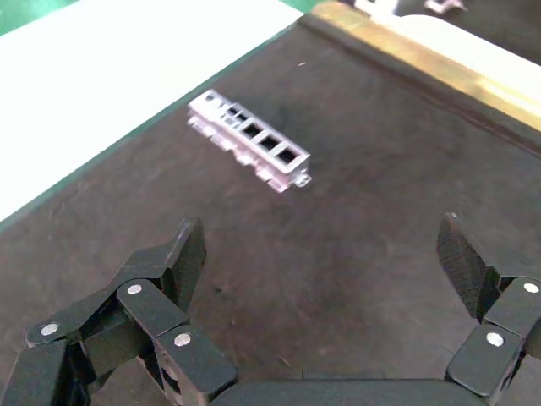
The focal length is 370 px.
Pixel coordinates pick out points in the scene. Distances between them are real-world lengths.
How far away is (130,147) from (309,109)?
0.175 meters

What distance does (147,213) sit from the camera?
1.022 ft

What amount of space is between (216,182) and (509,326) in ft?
0.885

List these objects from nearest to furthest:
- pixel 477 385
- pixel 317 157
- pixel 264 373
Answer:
pixel 477 385
pixel 264 373
pixel 317 157

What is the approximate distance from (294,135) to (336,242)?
0.385 ft

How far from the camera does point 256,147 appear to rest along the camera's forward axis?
12.64 inches

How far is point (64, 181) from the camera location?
0.325 m

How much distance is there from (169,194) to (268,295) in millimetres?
122

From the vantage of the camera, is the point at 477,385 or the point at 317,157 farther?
the point at 317,157

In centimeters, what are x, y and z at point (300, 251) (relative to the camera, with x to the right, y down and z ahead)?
(2.4, 3.9, 29.4)

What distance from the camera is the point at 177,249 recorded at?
0.129m

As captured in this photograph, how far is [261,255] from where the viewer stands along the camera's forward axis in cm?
29.3

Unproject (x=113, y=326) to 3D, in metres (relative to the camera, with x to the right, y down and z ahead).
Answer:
(-0.041, 0.033, 0.100)

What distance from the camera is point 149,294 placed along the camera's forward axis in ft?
0.340

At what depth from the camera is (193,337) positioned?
0.285 ft

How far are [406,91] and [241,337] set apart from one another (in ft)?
0.987

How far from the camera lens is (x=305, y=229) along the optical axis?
0.304 m

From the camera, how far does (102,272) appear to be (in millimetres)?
288

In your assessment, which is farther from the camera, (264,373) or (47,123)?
(47,123)

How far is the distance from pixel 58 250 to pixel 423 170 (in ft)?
1.040

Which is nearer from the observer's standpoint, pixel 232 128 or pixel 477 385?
pixel 477 385

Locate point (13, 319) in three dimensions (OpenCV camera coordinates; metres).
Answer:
(-0.181, 0.082, 0.272)

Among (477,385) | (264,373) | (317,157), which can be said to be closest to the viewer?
(477,385)
